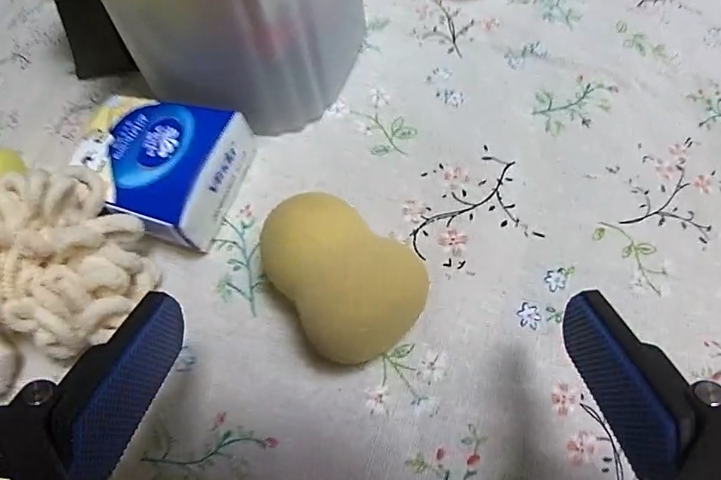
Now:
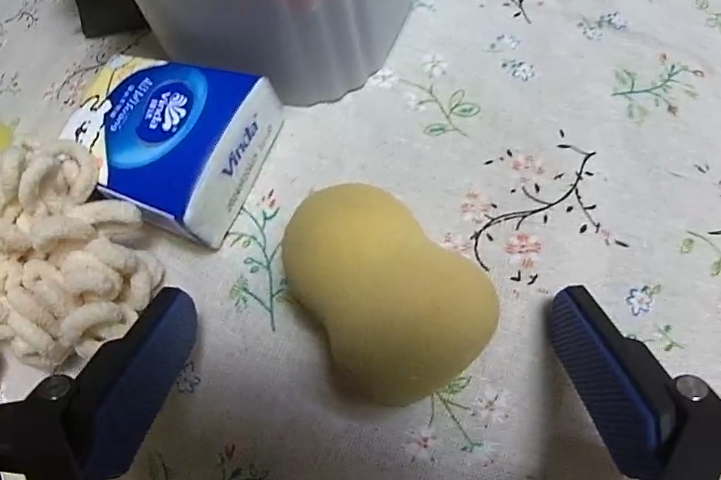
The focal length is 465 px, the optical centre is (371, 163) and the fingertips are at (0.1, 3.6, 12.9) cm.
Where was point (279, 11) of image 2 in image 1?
[250, 60]
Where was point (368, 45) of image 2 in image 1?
[323, 85]
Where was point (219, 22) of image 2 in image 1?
[201, 68]
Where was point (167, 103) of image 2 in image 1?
[161, 135]
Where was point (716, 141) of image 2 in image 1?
[628, 146]
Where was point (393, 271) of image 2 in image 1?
[348, 262]
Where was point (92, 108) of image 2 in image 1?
[96, 140]
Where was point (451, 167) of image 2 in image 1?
[393, 179]
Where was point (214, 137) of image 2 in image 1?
[200, 162]
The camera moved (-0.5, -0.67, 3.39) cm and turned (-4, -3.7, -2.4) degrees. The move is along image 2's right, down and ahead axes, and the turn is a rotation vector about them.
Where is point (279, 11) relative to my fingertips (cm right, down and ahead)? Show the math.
Match in image 1: (250, 60)
Lens distortion: too large to triangulate
Depth ≈ 13.0 cm
Right of the camera ≈ -2.7 cm
Down from the camera ≈ -4.5 cm
From the fingertips = (right, down, depth) - fingertips = (-2.7, -4.5, 13.0) - (0.1, 3.6, 12.9) = (-2.8, -8.1, 0.1) cm
Is that point where the fingertips would close? no
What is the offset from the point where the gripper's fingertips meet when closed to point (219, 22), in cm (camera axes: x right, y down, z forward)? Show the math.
Match in image 1: (201, 68)
Lens distortion: large, but it mostly cancels out here
Without the rotation = (201, 68) rotated by (4, 3.7, 2.4) degrees = (236, 30)
Parallax in x = 236 - 219 = 17 px
Pixels from centre = 236 - 371 = -135 px
Depth = (focal length · move right - pixels from centre · move ahead) / parallax = (465 · (-0.5) - (-135) · 3.39) / 17 = (-232.5 - (-457.65)) / 17 = 225.15 / 17 = 13.2 cm
Right of the camera ≈ -4.7 cm
Down from the camera ≈ -4.3 cm
From the fingertips = (right, down, depth) - fingertips = (-4.7, -4.3, 13.2) - (0.1, 3.6, 12.9) = (-4.8, -7.9, 0.3) cm
Is that point where the fingertips would close? no
